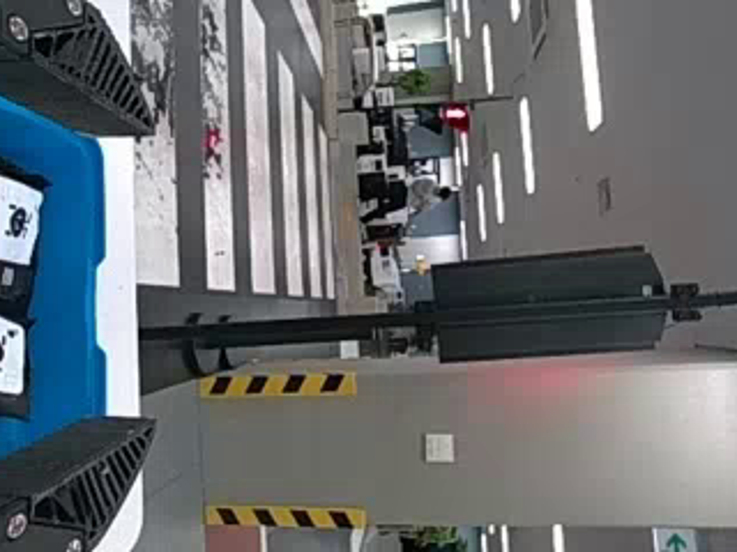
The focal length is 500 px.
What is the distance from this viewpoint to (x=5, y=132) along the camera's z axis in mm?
392

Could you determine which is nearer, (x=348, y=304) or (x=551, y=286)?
(x=551, y=286)

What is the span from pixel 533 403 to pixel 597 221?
7.317ft

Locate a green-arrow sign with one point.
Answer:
[664,539]

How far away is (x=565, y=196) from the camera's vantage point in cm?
461.5

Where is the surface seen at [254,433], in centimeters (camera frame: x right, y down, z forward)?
(-56.7, 78.0, 243.8)

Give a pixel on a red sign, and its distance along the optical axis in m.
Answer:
(464, 118), 7.147 m

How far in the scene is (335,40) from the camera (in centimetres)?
667.3

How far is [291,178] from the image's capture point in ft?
14.802

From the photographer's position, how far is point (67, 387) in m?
0.429

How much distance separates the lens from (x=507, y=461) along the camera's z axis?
90.15 inches

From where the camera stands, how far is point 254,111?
3590 millimetres

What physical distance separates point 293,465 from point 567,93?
396.8 cm

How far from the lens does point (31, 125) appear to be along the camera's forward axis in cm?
39.2

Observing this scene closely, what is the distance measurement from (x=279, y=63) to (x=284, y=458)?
3.449 metres

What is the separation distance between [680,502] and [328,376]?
63.10 inches

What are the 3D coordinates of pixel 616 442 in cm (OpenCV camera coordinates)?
(107.1, 72.8, 223.9)

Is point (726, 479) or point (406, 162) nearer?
point (726, 479)

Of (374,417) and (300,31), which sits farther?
(300,31)
